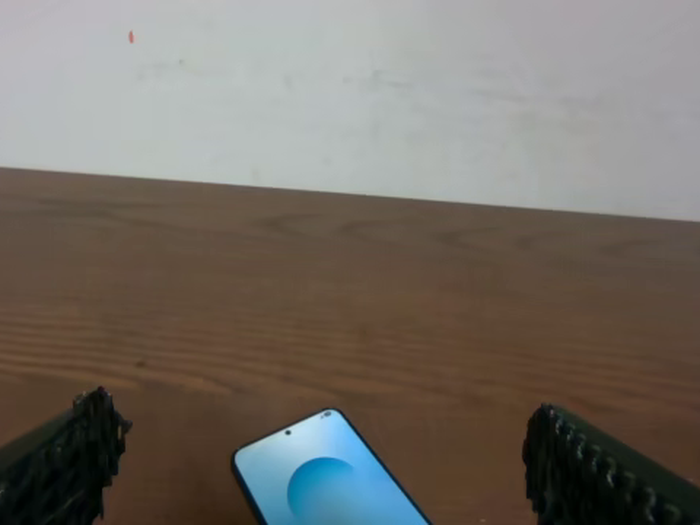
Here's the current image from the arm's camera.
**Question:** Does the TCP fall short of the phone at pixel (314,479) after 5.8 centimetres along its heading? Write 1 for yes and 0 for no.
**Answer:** 1

